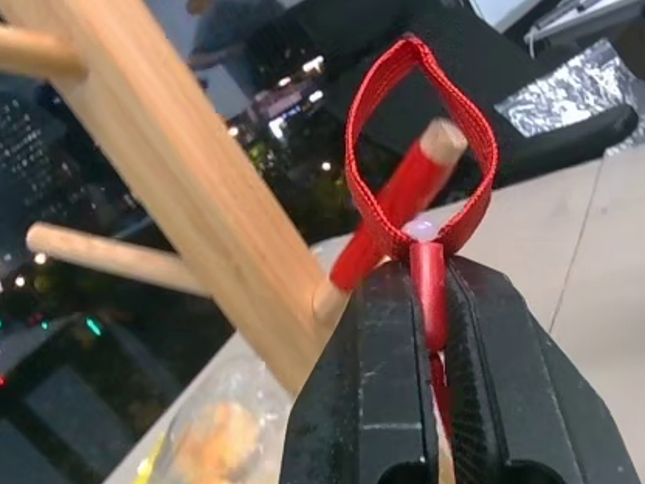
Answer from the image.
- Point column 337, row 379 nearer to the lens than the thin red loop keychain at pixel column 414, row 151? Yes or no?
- Yes.
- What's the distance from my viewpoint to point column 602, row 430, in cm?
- The depth is 6.3 cm.
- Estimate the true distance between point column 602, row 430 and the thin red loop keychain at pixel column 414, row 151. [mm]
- I'd say 67 mm.
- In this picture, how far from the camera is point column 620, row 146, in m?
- It's 0.782 m away.
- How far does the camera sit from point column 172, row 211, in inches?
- It's roughly 5.9 in from the lens.
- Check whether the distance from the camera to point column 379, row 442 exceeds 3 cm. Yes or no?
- Yes.
